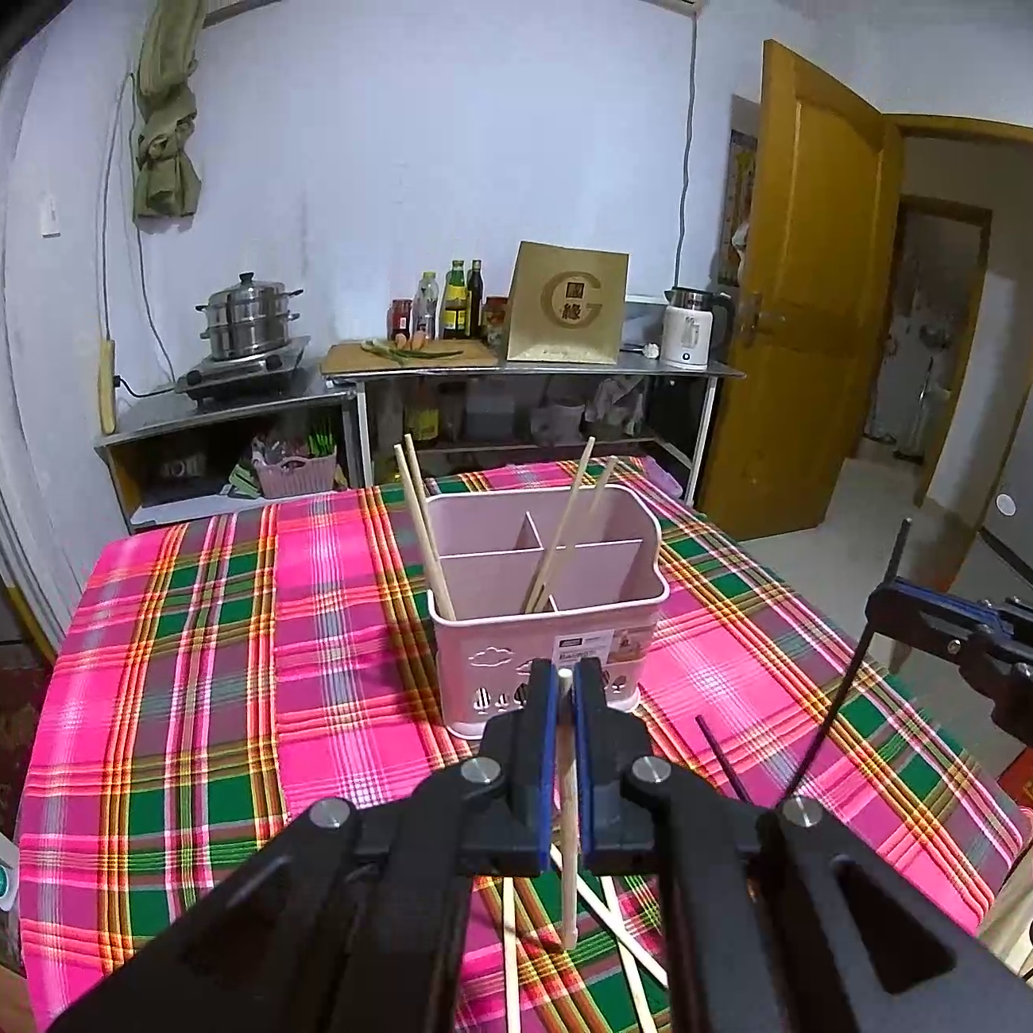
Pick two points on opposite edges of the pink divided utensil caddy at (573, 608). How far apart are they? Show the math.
Actual span ≈ 13.9 cm
Opposite edges: (431, 618), (662, 603)
Apparent span = √((662 − 431)² + (618 − 603)²) = 231 px
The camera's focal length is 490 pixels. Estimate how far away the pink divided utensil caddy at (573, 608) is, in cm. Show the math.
Depth = focal length × actual span / apparent span = 490 × 13.9 / 231 = 29.5 cm
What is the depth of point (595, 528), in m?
0.36
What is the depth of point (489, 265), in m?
1.37
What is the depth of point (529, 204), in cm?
129.4
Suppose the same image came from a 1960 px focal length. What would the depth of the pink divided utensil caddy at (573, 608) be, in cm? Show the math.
Depth = focal length × actual span / apparent span = 1960 × 13.9 / 231 = 117.9 cm
